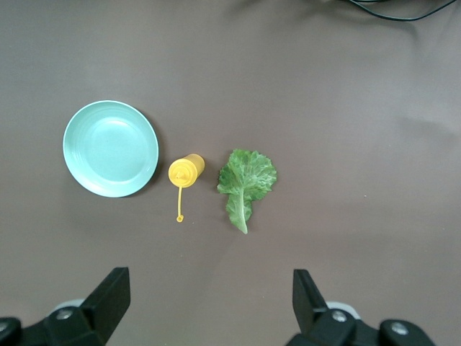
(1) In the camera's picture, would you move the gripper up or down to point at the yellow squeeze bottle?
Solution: Up.
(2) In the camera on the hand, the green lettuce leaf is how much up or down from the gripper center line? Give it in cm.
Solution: Up by 1.0 centimetres.
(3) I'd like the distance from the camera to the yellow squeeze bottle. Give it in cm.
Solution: 45.0 centimetres.
